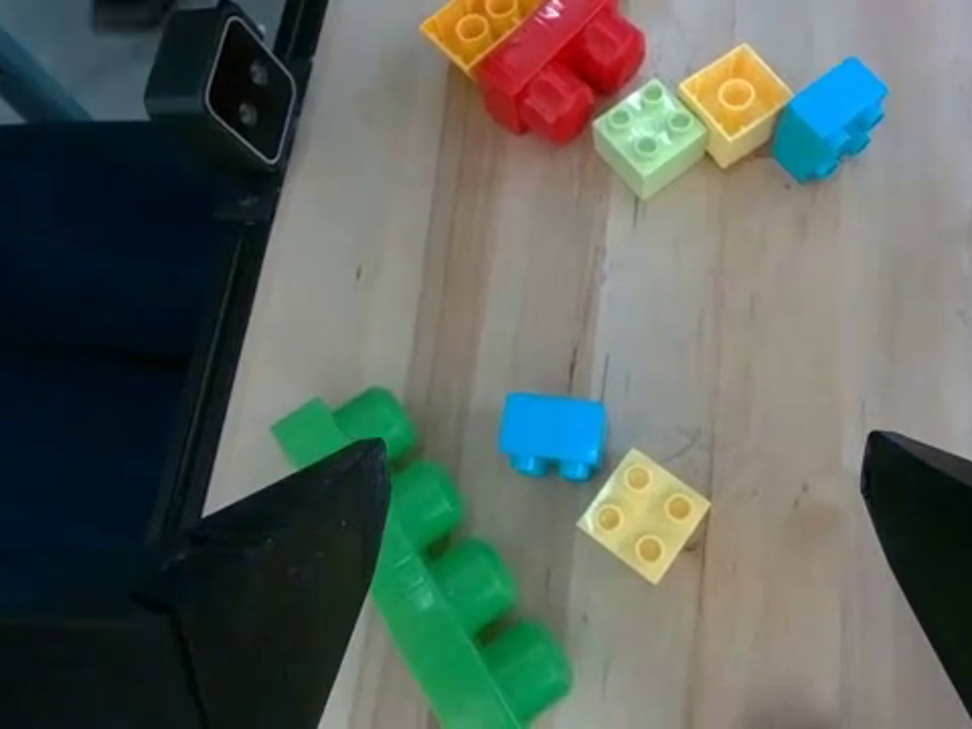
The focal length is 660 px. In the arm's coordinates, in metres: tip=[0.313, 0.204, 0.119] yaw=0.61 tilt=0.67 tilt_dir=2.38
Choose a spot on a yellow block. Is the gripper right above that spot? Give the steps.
Yellow block: at (644, 515)
Going straight down, the gripper lands at: (668, 516)
Error right in the image ≈ -0.007 m
Error up in the image ≈ 0.000 m
Image right, in the arm's axes = (cos(yaw), sin(yaw)) = (cos(0.61), sin(0.61)) = (0.820, 0.573)
Image up, in the arm's axes = (-sin(yaw), cos(yaw)) = (-0.573, 0.820)
Move = error right × image right + error up × image up = -0.007 × (0.820, 0.573) + 0.000 × (-0.573, 0.820) = (-0.006, -0.004) m
New position = tip + move = (0.313, 0.204) + (-0.006, -0.004) = (0.307, 0.200) m
Length of the move = √((-0.006)² + (-0.004)²) = 0.007 m
Lined up (within 0.02 m)? 0.007 < 0.02, so yes
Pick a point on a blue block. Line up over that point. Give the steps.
Blue block: at (553, 426)
Going straight down, the gripper lands at: (668, 516)
Error right in the image ≈ -0.034 m
Error up in the image ≈ 0.028 m
Image right, in the arm's axes = (cos(yaw), sin(yaw)) = (cos(0.61), sin(0.61)) = (0.820, 0.573)
Image up, in the arm's axes = (-sin(yaw), cos(yaw)) = (-0.573, 0.820)
Move = error right × image right + error up × image up = -0.034 × (0.820, 0.573) + 0.028 × (-0.573, 0.820) = (-0.044, 0.003) m
New position = tip + move = (0.313, 0.204) + (-0.044, 0.003) = (0.269, 0.207) m
Length of the move = √((-0.044)² + 0.003²) = 0.044 m
Lined up already (within 0.02 m)? 0.044 ≥ 0.02, so no
